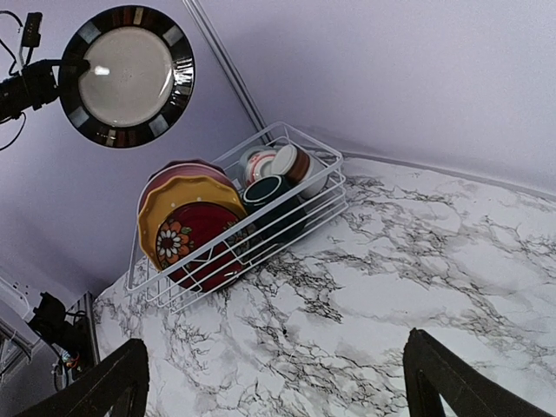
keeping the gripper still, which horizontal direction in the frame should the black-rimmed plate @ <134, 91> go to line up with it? right
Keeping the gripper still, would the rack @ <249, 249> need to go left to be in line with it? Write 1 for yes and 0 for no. 0
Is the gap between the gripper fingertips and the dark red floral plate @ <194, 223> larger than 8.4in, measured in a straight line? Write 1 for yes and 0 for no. 1
